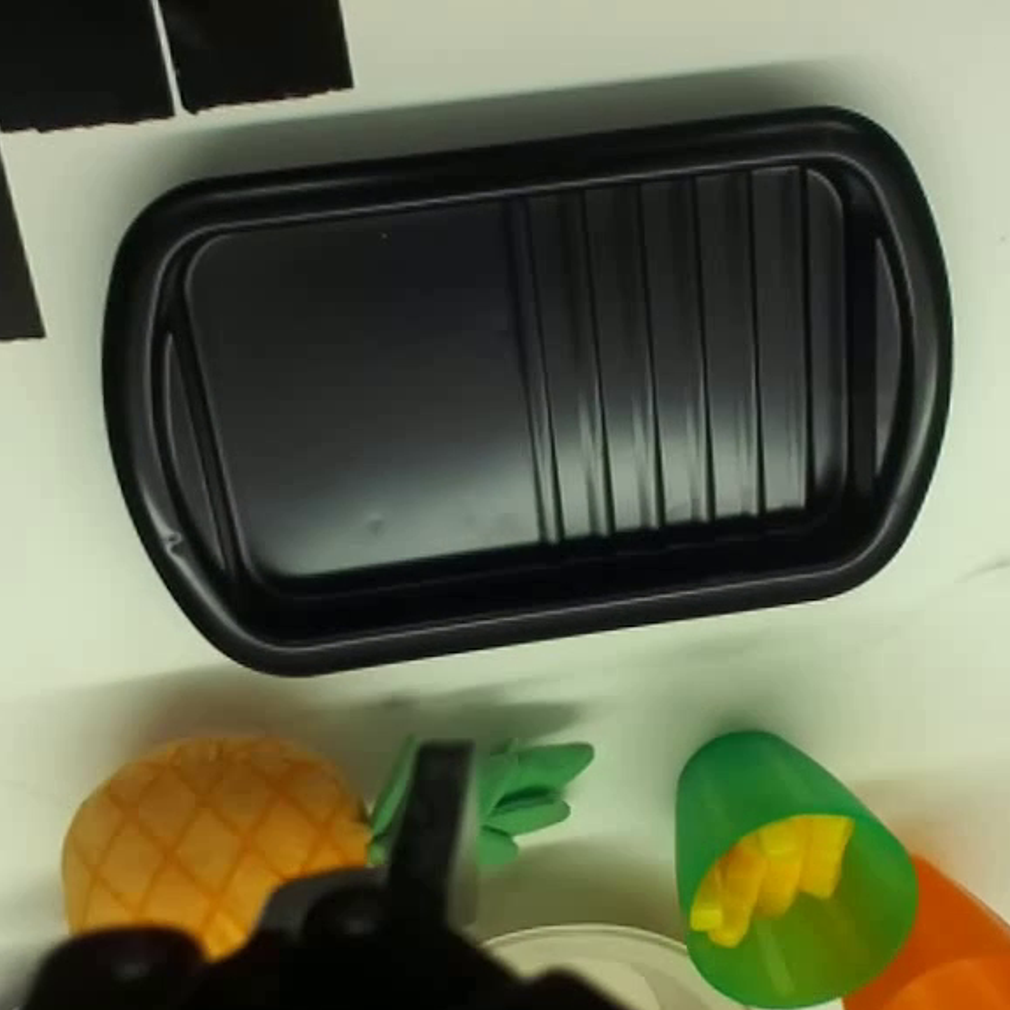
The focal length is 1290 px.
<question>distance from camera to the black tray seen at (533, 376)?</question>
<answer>I'd say 41.8 centimeters.</answer>
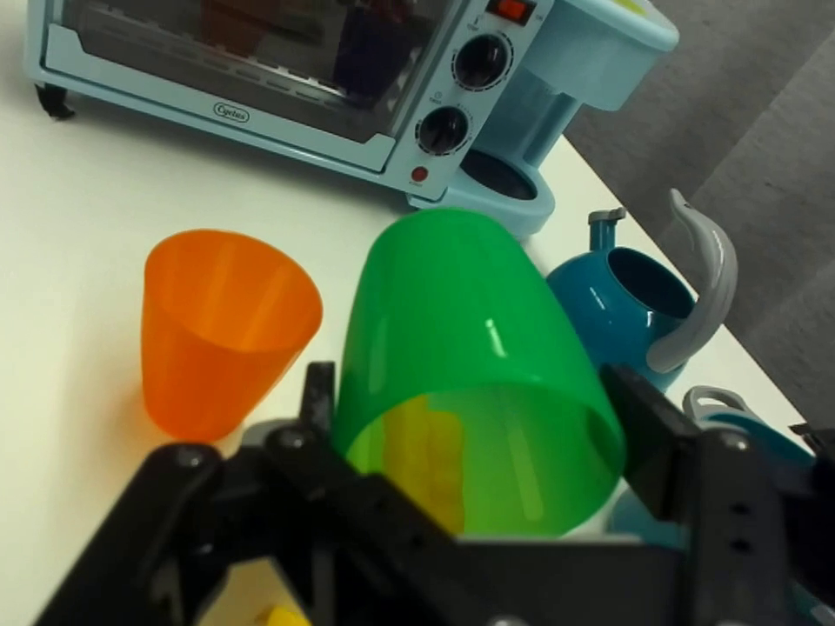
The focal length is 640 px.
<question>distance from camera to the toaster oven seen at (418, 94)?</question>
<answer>I'd say 45.1 centimeters.</answer>
